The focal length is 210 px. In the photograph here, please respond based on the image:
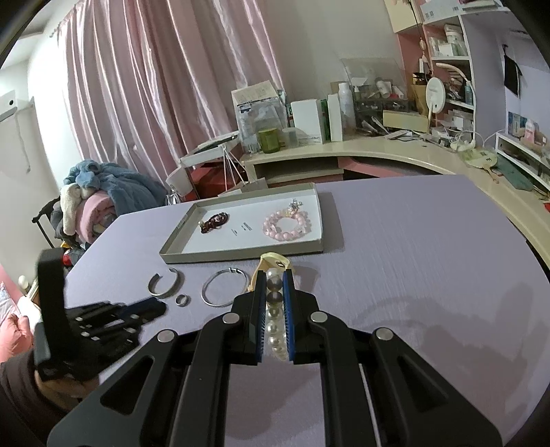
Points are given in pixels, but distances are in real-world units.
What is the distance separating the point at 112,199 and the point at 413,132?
150.4cm

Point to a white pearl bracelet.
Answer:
(274,330)

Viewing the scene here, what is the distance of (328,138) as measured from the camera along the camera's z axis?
836 mm

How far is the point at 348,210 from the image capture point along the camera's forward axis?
38.5cm

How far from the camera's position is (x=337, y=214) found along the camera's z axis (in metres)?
0.382

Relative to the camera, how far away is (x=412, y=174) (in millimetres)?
585

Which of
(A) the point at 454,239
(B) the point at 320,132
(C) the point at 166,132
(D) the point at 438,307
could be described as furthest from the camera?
(C) the point at 166,132

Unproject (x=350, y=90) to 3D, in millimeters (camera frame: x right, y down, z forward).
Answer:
(356, -620, 807)

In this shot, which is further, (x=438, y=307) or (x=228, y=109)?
(x=228, y=109)

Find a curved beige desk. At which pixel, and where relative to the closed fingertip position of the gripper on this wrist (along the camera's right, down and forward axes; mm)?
(395,151), offset (419, -285, 491)

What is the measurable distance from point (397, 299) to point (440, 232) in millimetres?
161

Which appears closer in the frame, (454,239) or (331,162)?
(454,239)

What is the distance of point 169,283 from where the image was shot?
327 mm

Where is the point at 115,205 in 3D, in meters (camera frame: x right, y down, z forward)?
(-0.858, -0.099, 0.909)

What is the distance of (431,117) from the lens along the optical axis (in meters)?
0.665

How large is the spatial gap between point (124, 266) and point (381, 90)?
48.48 inches

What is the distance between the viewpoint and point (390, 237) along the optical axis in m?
0.300

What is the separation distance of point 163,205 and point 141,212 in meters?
0.696

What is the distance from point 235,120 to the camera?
1.058 m
